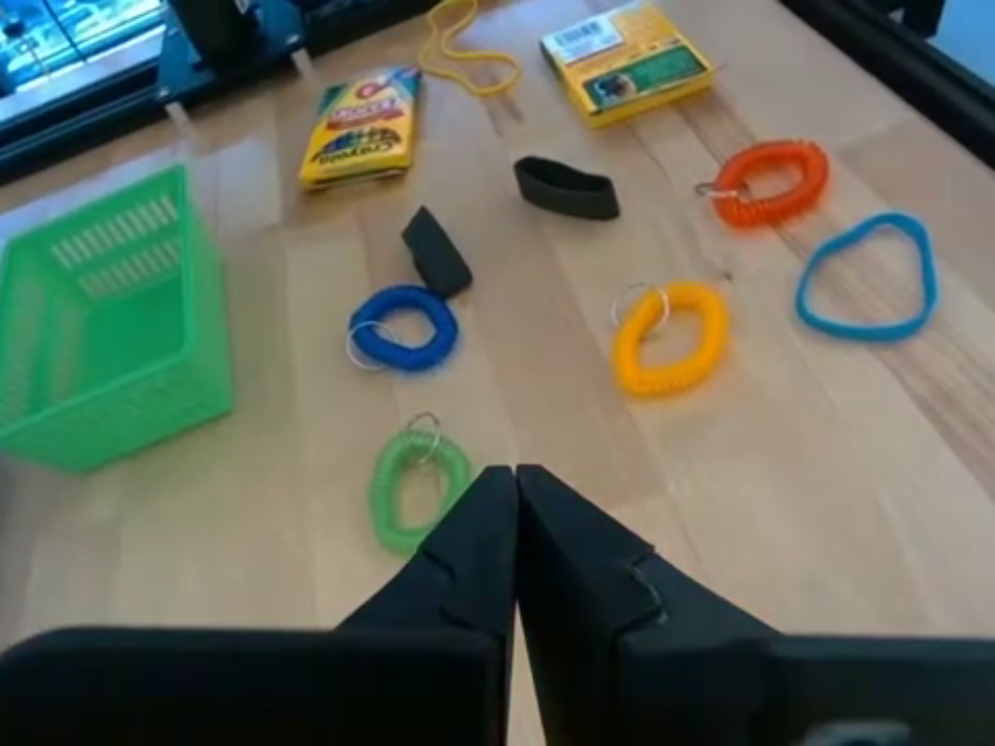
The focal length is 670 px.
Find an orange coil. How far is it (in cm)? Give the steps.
Location: (780, 154)
Edges: (718, 209), (825, 155)
Size in the image = √((825 − 718)² + (209 − 155)²) = 120 px
Physical size ≈ 5.5 cm
Distance from the camera = focal length × physical size / size in the image = 670 × 5.5 / 120 = 30.7 cm
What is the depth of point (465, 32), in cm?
49.1
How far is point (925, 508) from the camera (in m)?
0.220
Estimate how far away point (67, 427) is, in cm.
29.9
